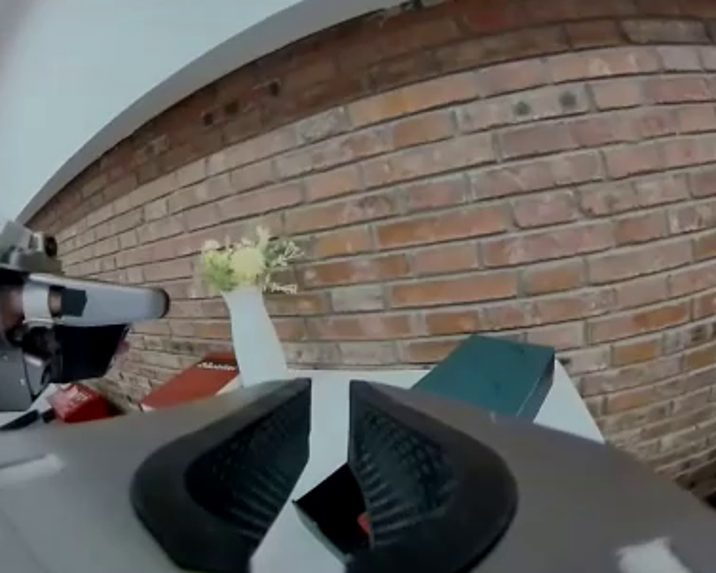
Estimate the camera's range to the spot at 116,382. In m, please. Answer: 1.029
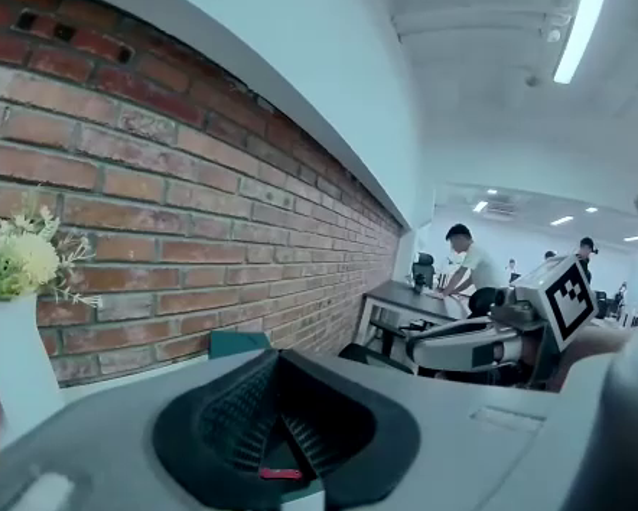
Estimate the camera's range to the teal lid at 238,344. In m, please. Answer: 0.487
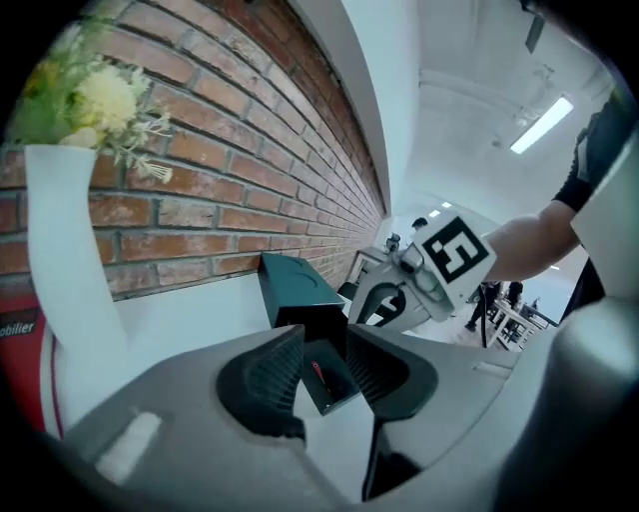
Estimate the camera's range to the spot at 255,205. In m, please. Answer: 0.353
